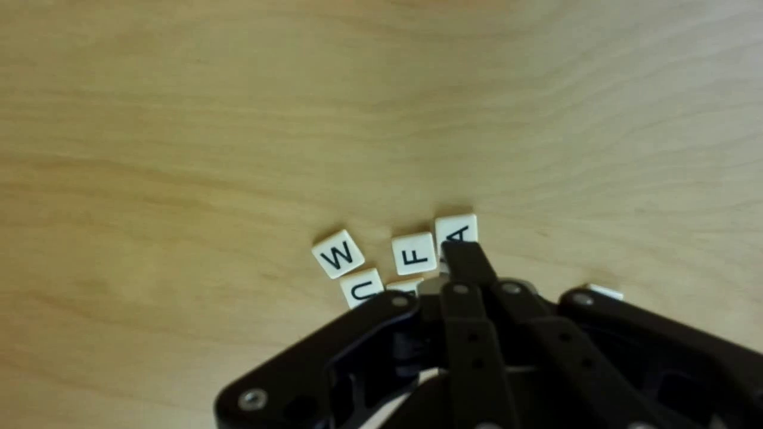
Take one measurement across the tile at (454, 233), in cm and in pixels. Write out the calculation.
Actual span ≈ 1.9 cm
Edge pixels: (435, 237), (478, 230)
Apparent span = sqrt((478 - 435)^2 + (237 - 230)^2) = 44 px
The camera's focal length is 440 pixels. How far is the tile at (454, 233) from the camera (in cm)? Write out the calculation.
Distance = focal length * actual span / apparent span = 440 * 1.9 / 44 = 19.0 cm
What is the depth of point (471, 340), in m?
0.097
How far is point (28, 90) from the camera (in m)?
0.173
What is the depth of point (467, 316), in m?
0.109
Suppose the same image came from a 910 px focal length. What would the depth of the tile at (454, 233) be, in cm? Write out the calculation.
Distance = focal length * actual span / apparent span = 910 * 1.9 / 44 = 39.3 cm
